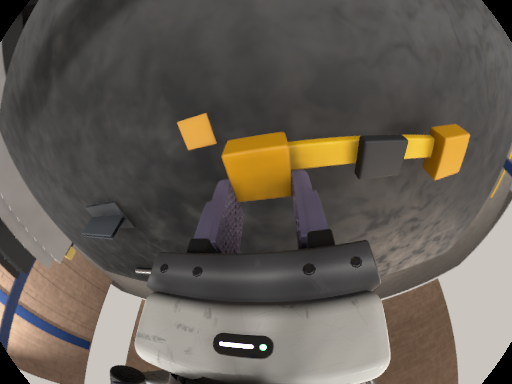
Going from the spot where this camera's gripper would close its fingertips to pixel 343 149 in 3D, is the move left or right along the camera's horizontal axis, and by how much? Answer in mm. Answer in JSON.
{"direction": "right", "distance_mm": 53}

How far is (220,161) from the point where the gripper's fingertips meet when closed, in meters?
0.06

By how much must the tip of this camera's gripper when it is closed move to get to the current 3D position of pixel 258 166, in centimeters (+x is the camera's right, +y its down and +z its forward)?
(-0.5, -1.7, -2.5)

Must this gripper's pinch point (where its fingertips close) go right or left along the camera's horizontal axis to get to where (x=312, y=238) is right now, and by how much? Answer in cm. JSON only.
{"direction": "right", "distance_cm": 1.7}

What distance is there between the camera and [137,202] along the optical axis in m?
0.22

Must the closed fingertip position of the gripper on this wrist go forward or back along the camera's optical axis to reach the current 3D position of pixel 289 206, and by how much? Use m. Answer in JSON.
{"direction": "forward", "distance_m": 0.071}

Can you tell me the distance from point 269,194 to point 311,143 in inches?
1.75

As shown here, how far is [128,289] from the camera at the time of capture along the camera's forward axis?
5.05 m

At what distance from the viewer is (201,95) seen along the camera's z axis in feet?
0.41

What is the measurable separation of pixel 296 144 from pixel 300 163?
14 millimetres

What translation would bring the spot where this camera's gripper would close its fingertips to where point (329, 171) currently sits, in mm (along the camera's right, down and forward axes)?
(67, -23, 37)

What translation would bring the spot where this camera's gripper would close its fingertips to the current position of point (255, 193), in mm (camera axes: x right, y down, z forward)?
(-7, -1, -10)

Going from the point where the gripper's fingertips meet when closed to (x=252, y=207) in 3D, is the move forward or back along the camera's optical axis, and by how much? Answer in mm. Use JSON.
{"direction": "forward", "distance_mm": 75}

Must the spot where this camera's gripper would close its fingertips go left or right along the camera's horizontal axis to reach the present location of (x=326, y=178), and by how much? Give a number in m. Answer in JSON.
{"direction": "right", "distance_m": 0.066}

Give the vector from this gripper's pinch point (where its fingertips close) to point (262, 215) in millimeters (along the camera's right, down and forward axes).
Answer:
(1, 26, 83)

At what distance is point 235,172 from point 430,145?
165 millimetres

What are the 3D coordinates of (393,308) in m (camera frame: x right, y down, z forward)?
(4.671, 3.957, 3.854)

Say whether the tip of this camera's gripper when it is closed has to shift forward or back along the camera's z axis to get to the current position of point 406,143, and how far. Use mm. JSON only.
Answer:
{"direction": "back", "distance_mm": 41}

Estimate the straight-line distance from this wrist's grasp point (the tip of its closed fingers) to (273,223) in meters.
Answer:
0.10

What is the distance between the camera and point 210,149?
0.524 ft
